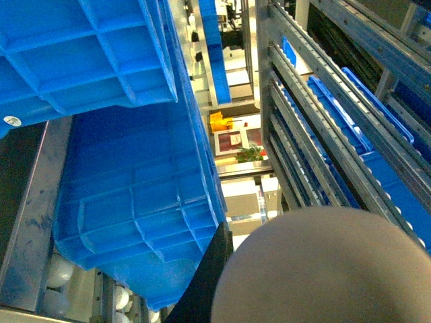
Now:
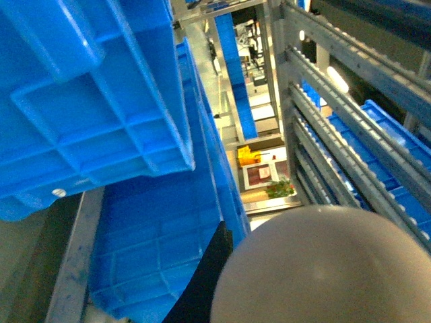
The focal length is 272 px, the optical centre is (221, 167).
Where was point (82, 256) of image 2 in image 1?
[45, 202]
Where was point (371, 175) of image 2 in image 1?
[344, 139]
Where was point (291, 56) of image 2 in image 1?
[274, 12]
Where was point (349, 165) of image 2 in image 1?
[323, 129]
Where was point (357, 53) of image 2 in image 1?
[346, 7]
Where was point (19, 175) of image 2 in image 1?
out of view
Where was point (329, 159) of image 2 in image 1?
[303, 124]
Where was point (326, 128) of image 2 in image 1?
[304, 90]
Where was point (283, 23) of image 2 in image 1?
out of view
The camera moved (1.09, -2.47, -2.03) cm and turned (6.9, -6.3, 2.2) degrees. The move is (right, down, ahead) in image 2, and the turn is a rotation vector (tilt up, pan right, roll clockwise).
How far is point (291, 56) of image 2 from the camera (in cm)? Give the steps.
In image 1: (274, 12)
Lens distortion: small
With the camera's turn undone = (274, 12) rotated by (-6.9, 6.3, -2.2) degrees = (296, 47)
Shift in y = 47 − 56 = -9 px, too small to triangulate
Depth ≈ 95.1 cm
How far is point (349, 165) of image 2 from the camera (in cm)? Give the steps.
In image 1: (323, 129)
Lens distortion: small
With the camera's turn undone = (323, 129) rotated by (-6.9, 6.3, -2.2) degrees = (356, 156)
Shift in y = 156 − 165 = -9 px, too small to triangulate
Depth ≈ 74.6 cm
